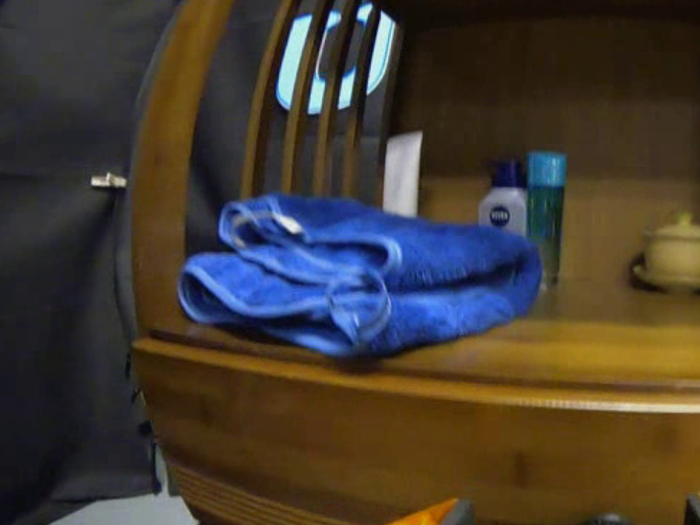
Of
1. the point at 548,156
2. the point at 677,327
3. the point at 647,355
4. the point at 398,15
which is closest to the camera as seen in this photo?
the point at 647,355

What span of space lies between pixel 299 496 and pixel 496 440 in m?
0.12

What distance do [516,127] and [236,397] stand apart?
1.422 ft

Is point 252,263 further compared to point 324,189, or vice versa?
point 324,189

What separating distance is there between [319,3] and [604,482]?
47.4 centimetres

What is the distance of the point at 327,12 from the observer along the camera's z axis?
0.39m

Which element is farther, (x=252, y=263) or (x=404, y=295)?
(x=252, y=263)

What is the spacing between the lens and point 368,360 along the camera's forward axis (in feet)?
0.65

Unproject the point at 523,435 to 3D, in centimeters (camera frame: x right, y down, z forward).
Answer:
(5.9, 7.2, 15.1)

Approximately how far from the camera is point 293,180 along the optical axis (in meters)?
0.40

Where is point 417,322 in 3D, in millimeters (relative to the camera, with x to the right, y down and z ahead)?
(30, 31, 207)

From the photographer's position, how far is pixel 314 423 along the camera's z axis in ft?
0.65

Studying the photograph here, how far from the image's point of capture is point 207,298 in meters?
0.27

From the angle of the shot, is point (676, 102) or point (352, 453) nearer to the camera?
point (352, 453)

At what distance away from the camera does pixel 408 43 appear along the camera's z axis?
552 mm

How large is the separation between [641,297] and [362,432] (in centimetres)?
27.2

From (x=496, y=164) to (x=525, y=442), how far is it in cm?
37.3

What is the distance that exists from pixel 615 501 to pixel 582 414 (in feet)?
0.15

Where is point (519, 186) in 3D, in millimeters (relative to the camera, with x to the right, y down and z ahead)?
(161, -88, 437)

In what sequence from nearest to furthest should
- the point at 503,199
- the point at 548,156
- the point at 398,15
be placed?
the point at 548,156
the point at 503,199
the point at 398,15

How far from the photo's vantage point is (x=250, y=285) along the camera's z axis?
0.25m

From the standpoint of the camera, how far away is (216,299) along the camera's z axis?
265 mm

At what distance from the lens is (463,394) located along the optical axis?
0.540 feet
